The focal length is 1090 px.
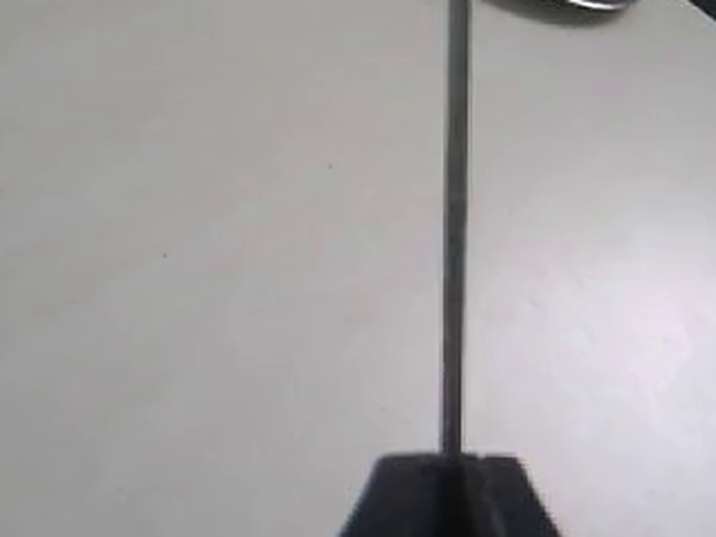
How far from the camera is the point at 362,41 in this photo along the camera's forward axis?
598 mm

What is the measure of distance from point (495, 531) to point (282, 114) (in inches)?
17.58

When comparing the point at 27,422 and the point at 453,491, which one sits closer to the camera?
the point at 453,491

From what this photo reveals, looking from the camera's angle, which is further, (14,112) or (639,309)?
(639,309)

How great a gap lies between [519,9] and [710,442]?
12.74 inches

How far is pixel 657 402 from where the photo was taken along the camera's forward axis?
499 mm

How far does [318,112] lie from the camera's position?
54.1cm

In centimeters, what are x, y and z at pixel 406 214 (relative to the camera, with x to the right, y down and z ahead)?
(2.3, -2.6, 51.5)

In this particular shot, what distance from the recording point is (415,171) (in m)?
0.540

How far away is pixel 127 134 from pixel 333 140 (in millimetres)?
101

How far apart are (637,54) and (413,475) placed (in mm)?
661

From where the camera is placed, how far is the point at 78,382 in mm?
387

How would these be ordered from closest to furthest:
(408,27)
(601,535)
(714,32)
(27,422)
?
(27,422) → (601,535) → (408,27) → (714,32)

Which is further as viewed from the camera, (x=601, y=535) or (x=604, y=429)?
(x=604, y=429)

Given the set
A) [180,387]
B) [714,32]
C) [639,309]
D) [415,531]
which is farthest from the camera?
[714,32]

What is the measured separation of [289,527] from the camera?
381mm

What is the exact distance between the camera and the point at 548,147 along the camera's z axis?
0.604m

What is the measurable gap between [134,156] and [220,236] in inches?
2.04

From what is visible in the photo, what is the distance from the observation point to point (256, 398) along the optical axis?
0.412 m

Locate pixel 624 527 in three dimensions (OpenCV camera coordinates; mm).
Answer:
(109, 105, 441)

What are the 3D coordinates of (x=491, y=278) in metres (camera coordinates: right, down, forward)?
(0.063, 0.005, 0.510)

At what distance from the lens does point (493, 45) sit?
25.70 inches

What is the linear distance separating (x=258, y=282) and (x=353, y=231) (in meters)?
0.062
